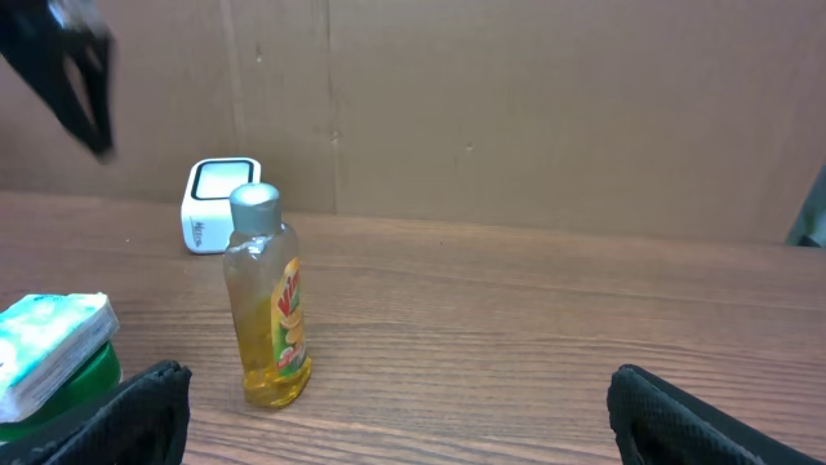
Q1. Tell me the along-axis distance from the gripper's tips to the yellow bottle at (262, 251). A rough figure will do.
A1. 17 cm

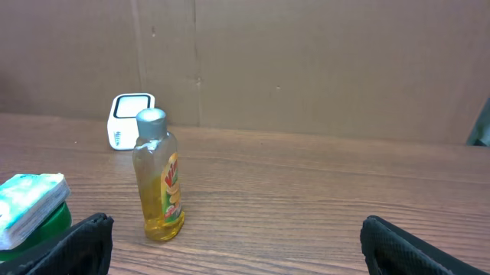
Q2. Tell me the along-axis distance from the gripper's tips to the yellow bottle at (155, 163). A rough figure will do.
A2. 17 cm

